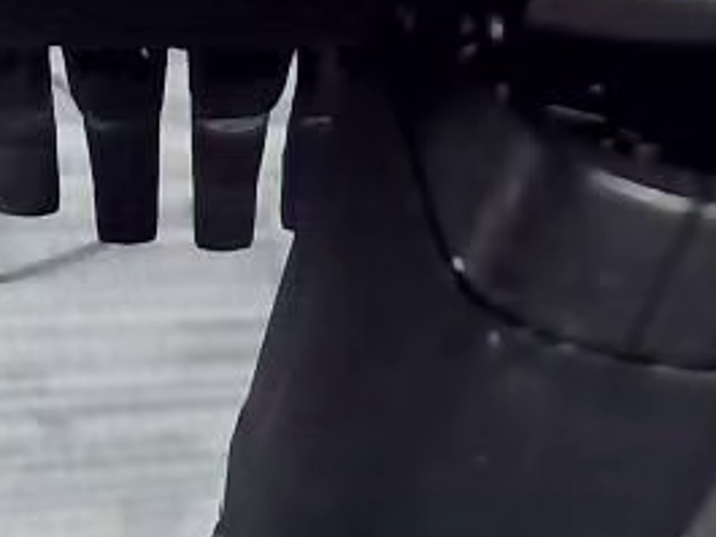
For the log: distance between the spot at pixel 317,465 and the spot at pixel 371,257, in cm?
roughly 1.9 cm
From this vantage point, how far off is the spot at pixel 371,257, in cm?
6.5 cm, roughly.
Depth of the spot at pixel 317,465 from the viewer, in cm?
It's roughly 7.0 cm from the lens.
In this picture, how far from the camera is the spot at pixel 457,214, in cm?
Maybe 6.0 cm.
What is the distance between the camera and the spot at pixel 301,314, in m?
Roughly 0.072 m.
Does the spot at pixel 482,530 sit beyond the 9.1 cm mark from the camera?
No.
